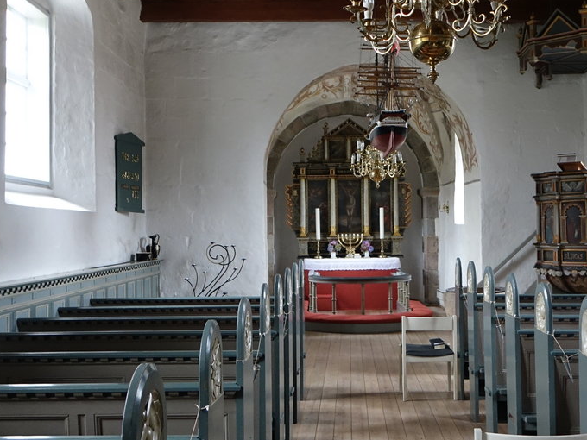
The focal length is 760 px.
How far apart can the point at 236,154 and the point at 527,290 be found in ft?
12.3

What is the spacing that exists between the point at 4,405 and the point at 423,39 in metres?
2.48

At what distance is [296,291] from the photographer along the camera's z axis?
6421mm

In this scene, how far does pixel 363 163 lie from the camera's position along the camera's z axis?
44.7 ft

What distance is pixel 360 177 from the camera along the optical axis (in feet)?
51.4

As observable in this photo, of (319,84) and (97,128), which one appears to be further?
(319,84)

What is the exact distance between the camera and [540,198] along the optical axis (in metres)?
7.96

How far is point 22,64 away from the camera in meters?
6.39

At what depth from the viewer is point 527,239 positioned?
8.98 m

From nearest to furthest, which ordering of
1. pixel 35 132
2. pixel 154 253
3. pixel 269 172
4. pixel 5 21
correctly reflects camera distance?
pixel 5 21, pixel 35 132, pixel 154 253, pixel 269 172

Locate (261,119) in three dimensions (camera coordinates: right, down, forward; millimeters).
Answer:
(-382, -1198, 9010)

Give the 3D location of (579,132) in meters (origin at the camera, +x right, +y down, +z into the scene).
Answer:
(3.47, -1.06, 9.02)

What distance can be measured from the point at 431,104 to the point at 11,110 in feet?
24.3

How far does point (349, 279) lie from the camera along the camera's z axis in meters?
11.5

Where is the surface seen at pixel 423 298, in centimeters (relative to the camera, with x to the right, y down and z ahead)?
(270, 162, 1574)

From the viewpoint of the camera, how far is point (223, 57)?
9.02m

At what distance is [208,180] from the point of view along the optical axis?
355 inches

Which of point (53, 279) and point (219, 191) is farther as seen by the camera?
point (219, 191)

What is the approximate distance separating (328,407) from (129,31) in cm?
464

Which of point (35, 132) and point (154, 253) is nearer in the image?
point (35, 132)

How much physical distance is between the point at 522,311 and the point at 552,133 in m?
4.05

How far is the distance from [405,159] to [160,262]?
342 inches

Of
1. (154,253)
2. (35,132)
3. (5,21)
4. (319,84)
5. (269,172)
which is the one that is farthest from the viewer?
(269,172)
